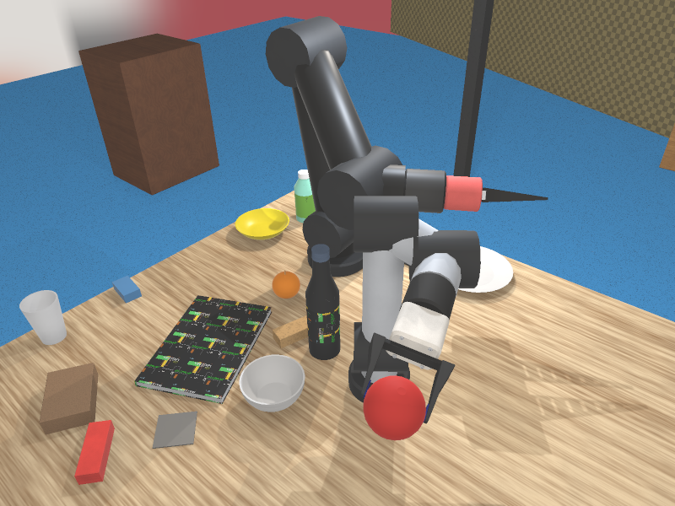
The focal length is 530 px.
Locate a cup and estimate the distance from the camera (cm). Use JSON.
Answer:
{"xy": [45, 318], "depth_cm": 99.7}

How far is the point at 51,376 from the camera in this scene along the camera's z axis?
0.929 meters

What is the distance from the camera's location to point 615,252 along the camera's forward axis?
238.5cm

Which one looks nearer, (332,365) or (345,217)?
(345,217)

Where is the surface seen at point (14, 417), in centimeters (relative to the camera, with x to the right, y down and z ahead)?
(-54.4, 27.8, 89.7)

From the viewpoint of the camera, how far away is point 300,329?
3.372ft

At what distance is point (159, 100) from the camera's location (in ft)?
8.937

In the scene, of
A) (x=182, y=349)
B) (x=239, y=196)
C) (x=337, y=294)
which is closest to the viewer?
(x=337, y=294)

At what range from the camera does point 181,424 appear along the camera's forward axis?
0.877m

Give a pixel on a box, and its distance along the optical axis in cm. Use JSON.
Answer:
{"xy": [69, 398], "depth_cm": 88.8}

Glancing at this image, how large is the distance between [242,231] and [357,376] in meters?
0.571

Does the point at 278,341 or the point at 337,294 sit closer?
the point at 337,294

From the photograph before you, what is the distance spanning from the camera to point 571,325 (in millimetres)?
1060

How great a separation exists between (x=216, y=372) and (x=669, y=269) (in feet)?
6.916

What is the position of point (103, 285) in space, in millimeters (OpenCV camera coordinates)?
(-990, 137, 2251)

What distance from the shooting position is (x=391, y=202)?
0.734 meters

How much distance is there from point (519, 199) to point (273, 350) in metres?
0.521

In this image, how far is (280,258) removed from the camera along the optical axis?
1265mm

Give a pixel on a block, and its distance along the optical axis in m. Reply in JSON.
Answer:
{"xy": [94, 452], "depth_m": 0.811}

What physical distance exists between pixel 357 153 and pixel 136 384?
561 mm
